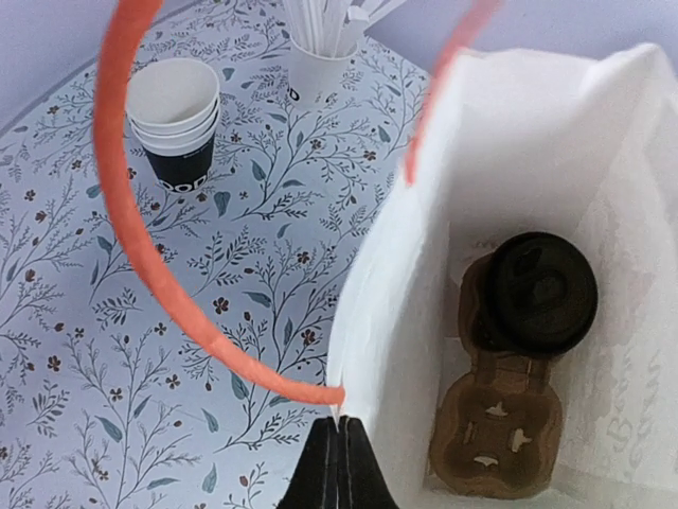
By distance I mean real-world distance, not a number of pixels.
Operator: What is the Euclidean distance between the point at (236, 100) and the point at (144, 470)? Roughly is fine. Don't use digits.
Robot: Four hundred sixty-six millimetres.
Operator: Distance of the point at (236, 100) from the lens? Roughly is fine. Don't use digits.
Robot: Four hundred sixty-three millimetres.
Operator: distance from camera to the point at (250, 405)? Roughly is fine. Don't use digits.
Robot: Three hundred twenty-five millimetres.
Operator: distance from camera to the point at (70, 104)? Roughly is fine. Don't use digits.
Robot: Three hundred ninety-five millimetres.
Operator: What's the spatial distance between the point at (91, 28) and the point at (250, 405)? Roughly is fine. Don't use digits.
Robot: Five hundred ninety-two millimetres.
